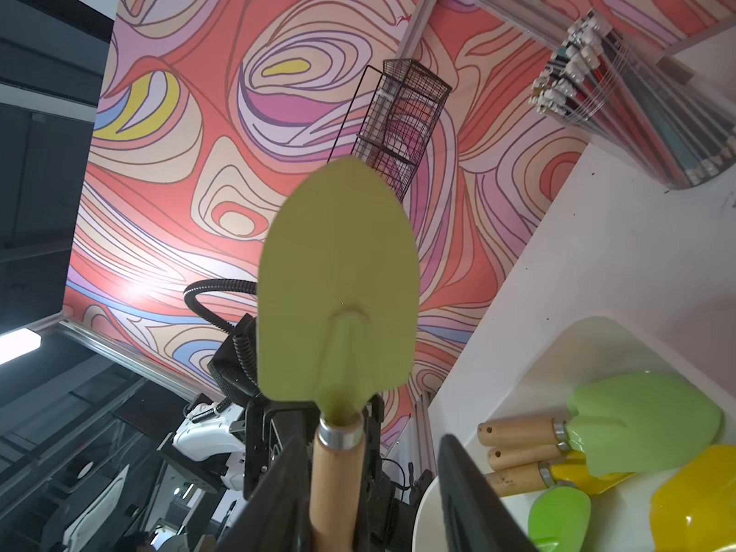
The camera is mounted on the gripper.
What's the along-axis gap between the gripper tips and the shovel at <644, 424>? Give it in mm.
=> ~108 mm
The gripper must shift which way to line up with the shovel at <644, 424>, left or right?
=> right
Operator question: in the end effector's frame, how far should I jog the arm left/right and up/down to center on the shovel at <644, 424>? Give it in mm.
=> 215 mm right, 119 mm down
